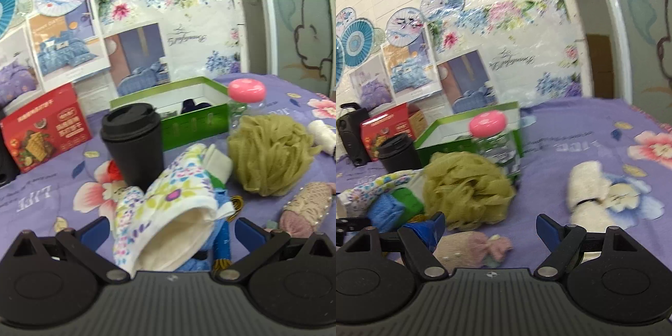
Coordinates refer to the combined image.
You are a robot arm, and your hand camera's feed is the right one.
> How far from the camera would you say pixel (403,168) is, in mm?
roughly 346 mm
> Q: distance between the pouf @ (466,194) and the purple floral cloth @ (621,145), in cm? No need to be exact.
roughly 35 cm
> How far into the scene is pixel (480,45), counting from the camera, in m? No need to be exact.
roughly 0.54 m
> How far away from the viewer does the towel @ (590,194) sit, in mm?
roughly 226 mm
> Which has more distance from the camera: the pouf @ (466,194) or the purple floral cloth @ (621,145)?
the purple floral cloth
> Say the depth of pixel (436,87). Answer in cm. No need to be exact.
roughly 60 cm
